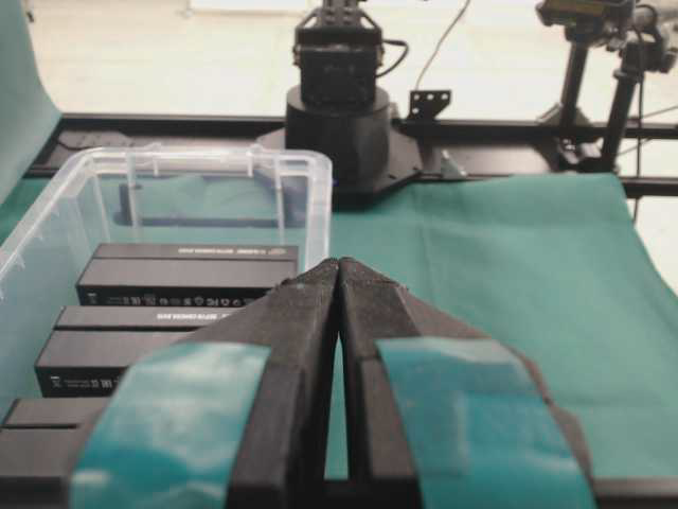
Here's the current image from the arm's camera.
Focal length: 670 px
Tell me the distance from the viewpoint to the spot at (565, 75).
85.1 cm
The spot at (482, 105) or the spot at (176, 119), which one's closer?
the spot at (176, 119)
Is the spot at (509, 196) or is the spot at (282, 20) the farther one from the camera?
the spot at (282, 20)
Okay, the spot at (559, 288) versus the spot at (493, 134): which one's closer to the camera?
the spot at (559, 288)
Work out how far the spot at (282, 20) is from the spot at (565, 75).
284.4 cm
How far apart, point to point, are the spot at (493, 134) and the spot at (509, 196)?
17.9 cm
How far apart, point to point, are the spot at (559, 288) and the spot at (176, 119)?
56.3 cm
